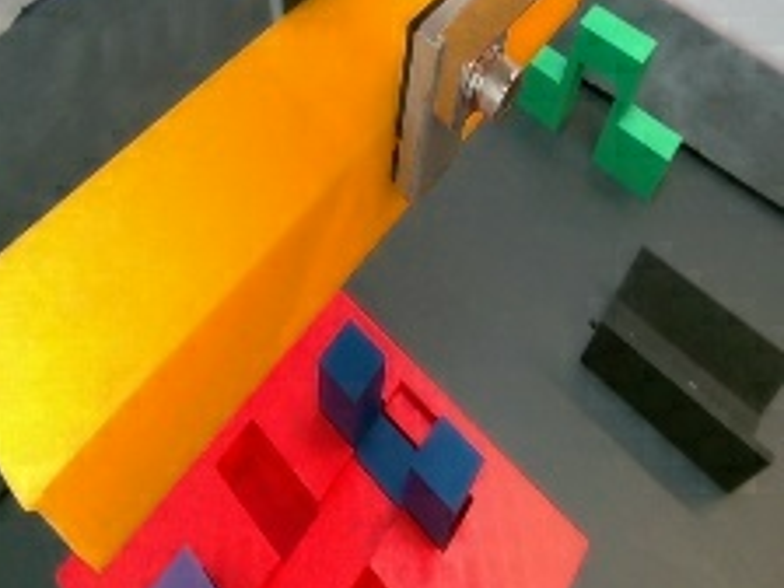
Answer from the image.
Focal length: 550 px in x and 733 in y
**Question:** One statement says the long yellow-orange rectangular bar is right of the image centre; another says it is left. Which should be accepted, the first or the second?
**Answer:** the second

**Question:** If the long yellow-orange rectangular bar were pushed directly away from the centre of the photo, which way would it move in the image, right or left?
**Answer:** left

